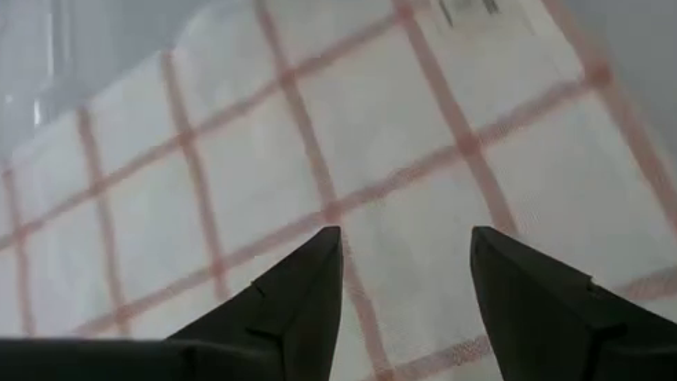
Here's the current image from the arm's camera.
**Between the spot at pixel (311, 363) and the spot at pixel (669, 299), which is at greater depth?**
spot at pixel (669, 299)

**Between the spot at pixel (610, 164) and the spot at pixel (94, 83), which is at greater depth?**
spot at pixel (94, 83)

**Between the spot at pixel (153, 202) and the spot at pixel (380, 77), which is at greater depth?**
spot at pixel (153, 202)

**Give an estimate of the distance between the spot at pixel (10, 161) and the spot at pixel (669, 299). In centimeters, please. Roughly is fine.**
33

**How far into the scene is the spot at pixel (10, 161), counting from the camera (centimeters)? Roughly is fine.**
28

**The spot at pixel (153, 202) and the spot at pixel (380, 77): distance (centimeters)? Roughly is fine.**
13

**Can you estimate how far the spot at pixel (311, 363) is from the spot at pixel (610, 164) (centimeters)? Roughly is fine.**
12

